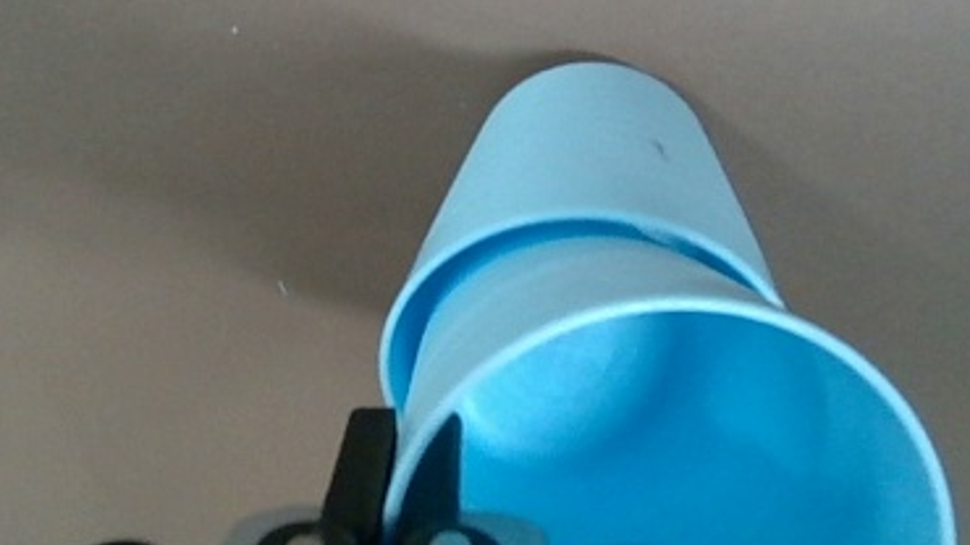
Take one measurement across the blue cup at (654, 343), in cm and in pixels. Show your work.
Physical size ≈ 8.3 cm
Edges: (415, 262), (927, 436)
Size in pixels = √((927 - 415)² + (436 - 262)²) = 541 px
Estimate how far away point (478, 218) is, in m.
0.170
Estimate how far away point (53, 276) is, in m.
0.279
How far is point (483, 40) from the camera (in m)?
0.245
